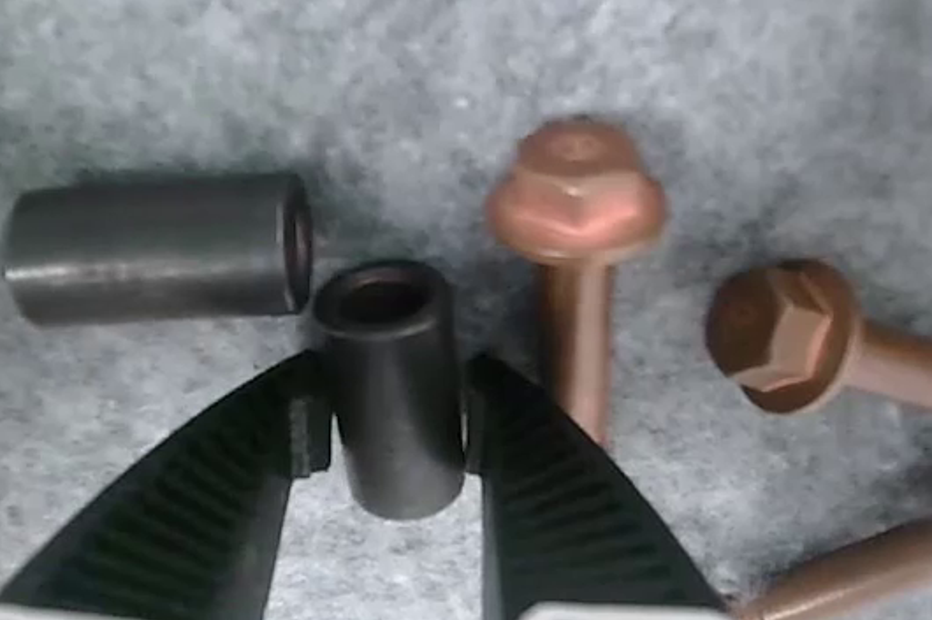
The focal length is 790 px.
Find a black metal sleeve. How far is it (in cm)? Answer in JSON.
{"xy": [389, 355], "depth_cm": 9.4}
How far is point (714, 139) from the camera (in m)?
0.100
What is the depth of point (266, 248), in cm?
9.2
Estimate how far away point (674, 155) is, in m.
0.101
